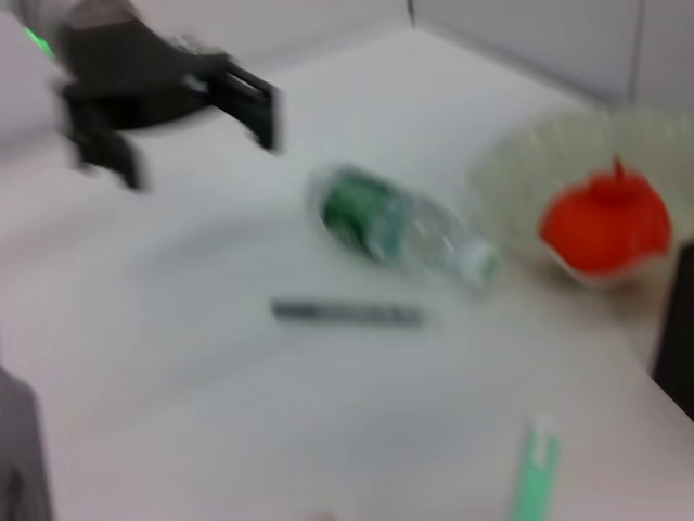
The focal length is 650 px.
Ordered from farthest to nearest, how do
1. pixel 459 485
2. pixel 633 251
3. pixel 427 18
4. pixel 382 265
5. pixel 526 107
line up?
pixel 427 18, pixel 526 107, pixel 382 265, pixel 633 251, pixel 459 485

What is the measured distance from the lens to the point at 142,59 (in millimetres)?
401

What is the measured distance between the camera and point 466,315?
475 mm

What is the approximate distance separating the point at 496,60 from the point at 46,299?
1.862 ft

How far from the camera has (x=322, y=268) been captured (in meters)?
0.54

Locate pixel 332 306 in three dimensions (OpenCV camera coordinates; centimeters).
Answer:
(-1.7, 3.4, 50.2)

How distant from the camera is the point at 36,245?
63.0 centimetres

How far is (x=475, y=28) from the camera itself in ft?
2.73

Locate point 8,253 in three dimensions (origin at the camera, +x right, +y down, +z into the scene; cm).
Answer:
(-32.7, -0.8, 62.7)

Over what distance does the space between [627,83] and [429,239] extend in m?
0.31

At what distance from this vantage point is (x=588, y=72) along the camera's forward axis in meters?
0.69

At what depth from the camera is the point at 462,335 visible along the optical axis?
45.9cm

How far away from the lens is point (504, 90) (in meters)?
0.74

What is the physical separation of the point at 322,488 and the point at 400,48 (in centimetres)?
65.4

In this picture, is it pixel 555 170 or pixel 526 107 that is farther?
pixel 526 107

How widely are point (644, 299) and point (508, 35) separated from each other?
1.430 ft

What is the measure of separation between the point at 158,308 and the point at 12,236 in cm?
22.3

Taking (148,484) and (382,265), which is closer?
(148,484)

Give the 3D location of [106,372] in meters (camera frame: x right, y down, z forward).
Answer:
(-0.181, 0.081, 0.485)

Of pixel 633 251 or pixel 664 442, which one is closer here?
pixel 664 442

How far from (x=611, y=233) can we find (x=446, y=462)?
19.3 cm

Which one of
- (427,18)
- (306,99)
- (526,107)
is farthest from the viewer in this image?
(427,18)

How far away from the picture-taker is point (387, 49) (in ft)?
2.90
